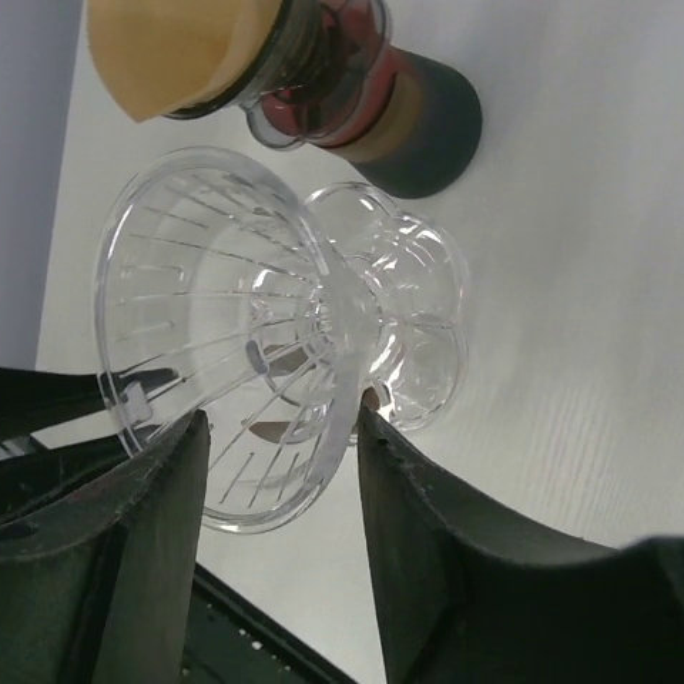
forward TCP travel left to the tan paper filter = 13 centimeters
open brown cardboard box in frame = NO
